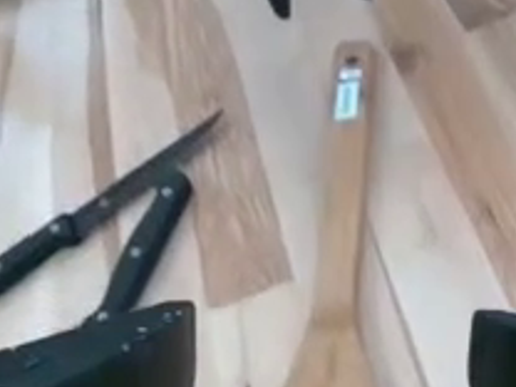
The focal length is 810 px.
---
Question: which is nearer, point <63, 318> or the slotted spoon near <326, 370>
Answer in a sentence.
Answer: Point <63, 318> and the slotted spoon near <326, 370> differ in depth, and the closer of them is the slotted spoon near <326, 370>.

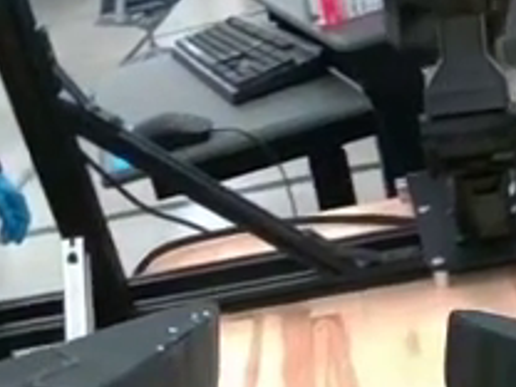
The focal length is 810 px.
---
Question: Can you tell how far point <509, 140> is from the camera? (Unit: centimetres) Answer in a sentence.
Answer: The depth at point <509, 140> is 65.9 cm.

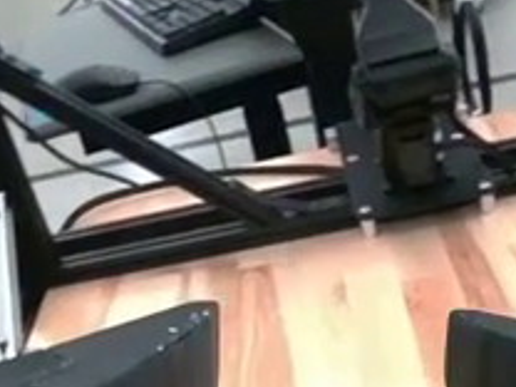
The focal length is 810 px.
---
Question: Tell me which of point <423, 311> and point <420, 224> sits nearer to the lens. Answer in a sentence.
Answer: Looking at point <423, 311> and point <420, 224>, the camera sits closer to point <423, 311>.

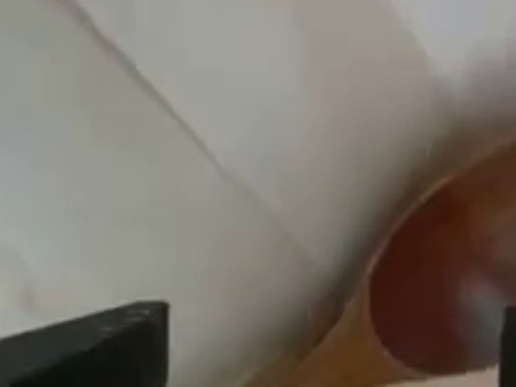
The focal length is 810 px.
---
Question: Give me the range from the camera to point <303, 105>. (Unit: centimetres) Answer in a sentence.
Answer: The estimated depth of point <303, 105> from the camera is 15.3 cm.

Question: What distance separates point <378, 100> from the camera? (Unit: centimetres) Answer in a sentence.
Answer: The picture puts point <378, 100> at a depth of 15.5 cm.

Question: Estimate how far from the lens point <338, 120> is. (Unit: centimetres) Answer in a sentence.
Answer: Point <338, 120> lies at roughly 15.6 cm from the camera.

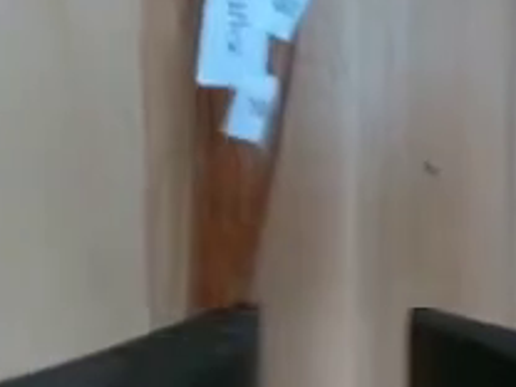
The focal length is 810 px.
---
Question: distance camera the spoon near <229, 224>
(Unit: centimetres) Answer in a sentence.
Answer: The depth at the spoon near <229, 224> is 16.3 cm.

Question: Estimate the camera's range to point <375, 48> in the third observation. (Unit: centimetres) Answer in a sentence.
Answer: Point <375, 48> in the third observation appears at a camera distance of 66.8 cm.

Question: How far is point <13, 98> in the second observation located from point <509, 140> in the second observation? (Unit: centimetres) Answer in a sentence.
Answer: The distance from point <13, 98> in the second observation to point <509, 140> in the second observation is 41.8 cm.

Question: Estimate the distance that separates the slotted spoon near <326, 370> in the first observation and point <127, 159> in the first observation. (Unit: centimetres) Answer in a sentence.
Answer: The direct distance between the slotted spoon near <326, 370> in the first observation and point <127, 159> in the first observation works out to 20.4 cm.

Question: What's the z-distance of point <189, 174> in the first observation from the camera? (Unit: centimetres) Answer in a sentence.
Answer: From where the picture was taken, point <189, 174> in the first observation is about 46.5 cm away.

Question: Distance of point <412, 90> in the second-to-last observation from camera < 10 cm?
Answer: no

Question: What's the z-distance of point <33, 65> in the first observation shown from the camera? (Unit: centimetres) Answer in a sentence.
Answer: The distance between the camera and point <33, 65> in the first observation shown comes out to 60.1 cm.

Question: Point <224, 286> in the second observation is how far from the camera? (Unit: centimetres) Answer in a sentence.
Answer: The distance from the camera to point <224, 286> in the second observation is 77.7 cm.

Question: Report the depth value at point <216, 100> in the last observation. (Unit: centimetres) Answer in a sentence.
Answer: The distance between the lens and point <216, 100> in the last observation is 15.6 cm.

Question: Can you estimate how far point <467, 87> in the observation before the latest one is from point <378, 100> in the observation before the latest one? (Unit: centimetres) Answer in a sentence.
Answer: Taking depth into account, point <378, 100> in the observation before the latest one and point <467, 87> in the observation before the latest one are 1.8 cm apart.

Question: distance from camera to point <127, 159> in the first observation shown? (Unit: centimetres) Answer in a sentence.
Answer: Measured from the camera, point <127, 159> in the first observation shown is 49.3 cm away.

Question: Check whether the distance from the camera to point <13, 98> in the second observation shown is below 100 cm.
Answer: yes

